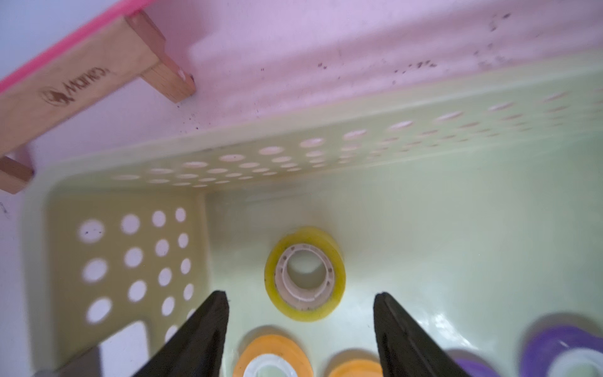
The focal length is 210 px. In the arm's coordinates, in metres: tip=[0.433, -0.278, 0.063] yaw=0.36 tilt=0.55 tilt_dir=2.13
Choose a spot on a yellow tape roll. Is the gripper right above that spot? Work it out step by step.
Yellow tape roll: pixel (306, 305)
Where the gripper would land: (310, 271)
Offset right in the image ≈ -0.001 m
Offset up in the image ≈ -0.015 m
Image right, in the arm's axes = (cos(yaw), sin(yaw)) = (cos(0.36), sin(0.36)) = (0.936, 0.352)
Image up, in the arm's axes = (-sin(yaw), cos(yaw)) = (-0.352, 0.936)
Move = offset right × image right + offset up × image up = -0.001 × (0.936, 0.352) + (-0.015) × (-0.352, 0.936) = (0.004, -0.014) m
Target = tip + move = (0.433, -0.278) + (0.004, -0.014) = (0.437, -0.292) m
Distance to move = √(0.004² + (-0.014)²) = 0.015 m
Lined up (within 0.02 m)? 0.015 < 0.02, so yes
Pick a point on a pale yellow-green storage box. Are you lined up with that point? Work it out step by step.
Pale yellow-green storage box: pixel (449, 178)
Where the gripper would land: (310, 271)
Offset right in the image ≈ 0.086 m
Offset up in the image ≈ 0.056 m
Image right, in the arm's axes = (cos(yaw), sin(yaw)) = (cos(0.36), sin(0.36)) = (0.936, 0.352)
Image up, in the arm's axes = (-sin(yaw), cos(yaw)) = (-0.352, 0.936)
Move = offset right × image right + offset up × image up = 0.086 × (0.936, 0.352) + 0.056 × (-0.352, 0.936) = (0.061, 0.083) m
Target = tip + move = (0.433, -0.278) + (0.061, 0.083) = (0.494, -0.195) m
Distance to move = √(0.061² + 0.083²) = 0.103 m
Lined up (within 0.02 m)? 0.103 ≥ 0.02, so no
